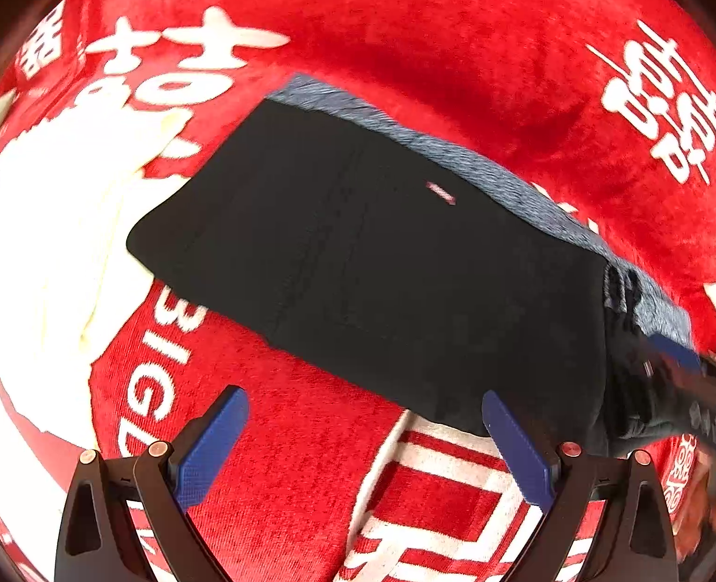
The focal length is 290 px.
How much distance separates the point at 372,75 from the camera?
213 mm

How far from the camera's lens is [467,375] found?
14.6 cm

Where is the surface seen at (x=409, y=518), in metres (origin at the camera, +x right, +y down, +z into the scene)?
(0.029, 0.131, 0.128)

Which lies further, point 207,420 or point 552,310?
point 552,310

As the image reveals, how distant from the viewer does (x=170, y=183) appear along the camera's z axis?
0.496 feet

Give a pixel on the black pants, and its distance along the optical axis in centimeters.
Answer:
(364,276), 15.4 centimeters

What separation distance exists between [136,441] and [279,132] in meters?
0.210

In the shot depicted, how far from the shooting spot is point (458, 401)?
140mm

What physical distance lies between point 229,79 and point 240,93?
0.117ft

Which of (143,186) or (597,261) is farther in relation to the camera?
(597,261)

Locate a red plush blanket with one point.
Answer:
[456, 55]

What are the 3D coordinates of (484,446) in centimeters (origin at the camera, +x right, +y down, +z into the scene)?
(7.7, 9.4, 14.6)

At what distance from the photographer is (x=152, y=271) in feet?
0.423

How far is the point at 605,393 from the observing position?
5.88 inches

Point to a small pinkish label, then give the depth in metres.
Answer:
(440,193), 0.186 metres

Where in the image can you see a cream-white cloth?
(50, 247)

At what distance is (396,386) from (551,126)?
0.246 m

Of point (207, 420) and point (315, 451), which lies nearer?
point (207, 420)

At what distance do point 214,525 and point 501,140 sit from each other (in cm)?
36.4

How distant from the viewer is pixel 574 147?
18.1 centimetres

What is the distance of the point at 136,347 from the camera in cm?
12.2
